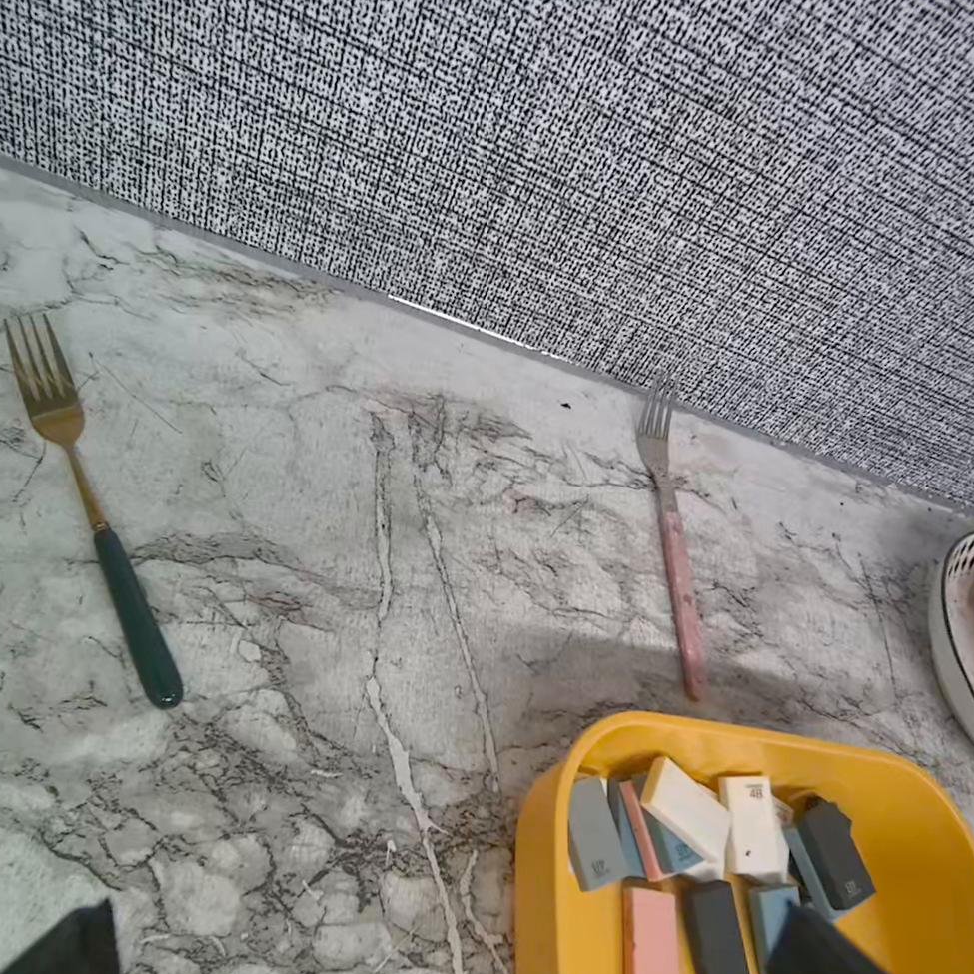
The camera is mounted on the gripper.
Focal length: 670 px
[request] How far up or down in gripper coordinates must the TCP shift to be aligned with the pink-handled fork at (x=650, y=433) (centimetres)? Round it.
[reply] In the gripper's frame, the vertical correction needed to align with the pink-handled fork at (x=650, y=433) is 5 centimetres down.
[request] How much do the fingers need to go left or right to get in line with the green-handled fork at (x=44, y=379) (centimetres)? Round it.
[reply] It's 19 centimetres left.
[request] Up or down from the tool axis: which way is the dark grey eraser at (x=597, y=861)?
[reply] To aim directly at the dark grey eraser at (x=597, y=861), the end effector must shift, in its own frame, down.
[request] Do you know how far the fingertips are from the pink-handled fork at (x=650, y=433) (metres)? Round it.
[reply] The fingertips are 0.42 metres from the pink-handled fork at (x=650, y=433).
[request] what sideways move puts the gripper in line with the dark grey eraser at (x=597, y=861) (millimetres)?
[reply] About 77 millimetres right.
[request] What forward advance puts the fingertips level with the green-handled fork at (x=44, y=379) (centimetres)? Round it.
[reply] 26 centimetres.
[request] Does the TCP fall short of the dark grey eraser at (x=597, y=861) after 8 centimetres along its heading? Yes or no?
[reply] Yes
